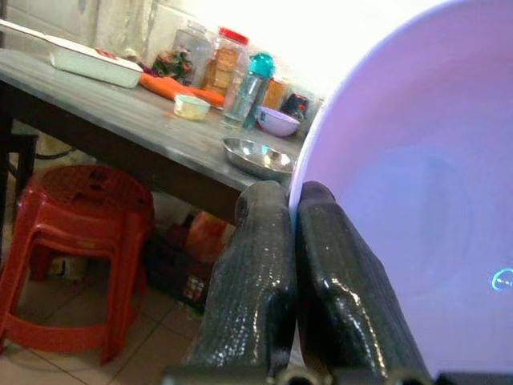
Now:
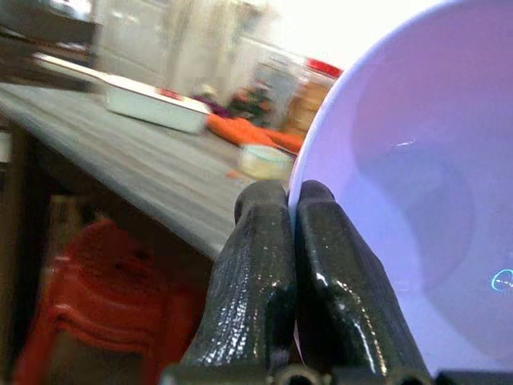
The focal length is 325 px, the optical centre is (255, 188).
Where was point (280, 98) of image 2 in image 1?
[198, 60]
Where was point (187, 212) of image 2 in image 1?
[145, 131]
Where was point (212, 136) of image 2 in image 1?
[144, 90]
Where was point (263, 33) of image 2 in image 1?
[178, 1]
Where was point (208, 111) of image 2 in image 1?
[142, 71]
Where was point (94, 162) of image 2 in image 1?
[71, 103]
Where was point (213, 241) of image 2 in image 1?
[165, 144]
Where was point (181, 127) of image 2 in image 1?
[119, 83]
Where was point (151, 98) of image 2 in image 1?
[92, 58]
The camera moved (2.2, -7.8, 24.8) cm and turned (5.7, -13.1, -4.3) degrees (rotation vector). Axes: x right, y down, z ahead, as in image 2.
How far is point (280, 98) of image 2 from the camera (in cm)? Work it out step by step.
Match in image 1: (198, 60)
Lens distortion: small
Without the rotation = (198, 60) rotated by (-5.7, 13.1, 4.3) degrees = (282, 96)
Parallax in x = 282 - 280 = 2 px, too small to triangulate
Estimated depth ≈ 93.5 cm
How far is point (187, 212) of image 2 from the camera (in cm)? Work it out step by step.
Match in image 1: (145, 131)
Lens distortion: small
Without the rotation = (145, 131) rotated by (-5.7, 13.1, 4.3) degrees = (227, 161)
Parallax in y = 161 - 212 = -51 px
Pixels from centre = 161 - 188 = -27 px
Depth = (focal length * move down - pixels from centre * move ahead) / parallax = (325 * (-7.8) - (-27) * 24.8) / (-51) = (-2535 - (-669.6)) / (-51) = -1865.4 / (-51) = 36.6 cm
